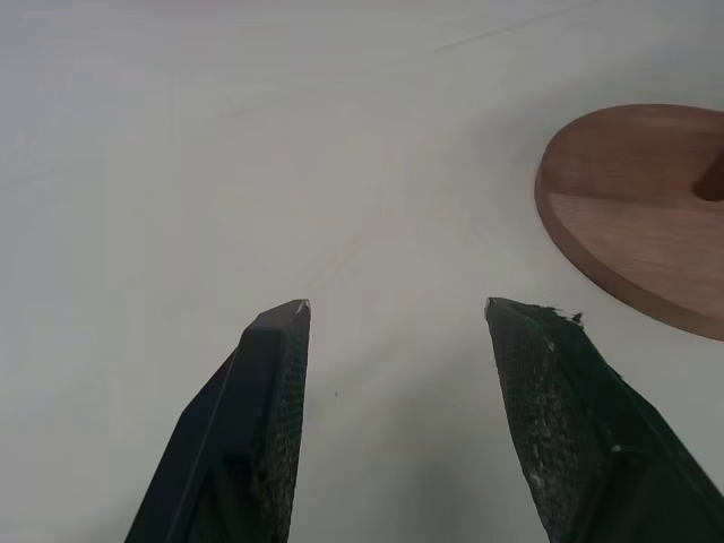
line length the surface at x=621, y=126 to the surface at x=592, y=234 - 8.5 cm.
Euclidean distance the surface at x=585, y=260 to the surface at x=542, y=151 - 8.1 cm.
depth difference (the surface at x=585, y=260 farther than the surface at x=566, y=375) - 11.3 cm.
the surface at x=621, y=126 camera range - 22.7 cm.
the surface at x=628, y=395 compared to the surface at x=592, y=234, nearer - The surface at x=628, y=395.
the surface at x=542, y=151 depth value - 23.4 cm.
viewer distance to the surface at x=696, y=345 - 16.2 cm.
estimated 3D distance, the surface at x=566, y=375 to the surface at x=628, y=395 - 0.8 cm.
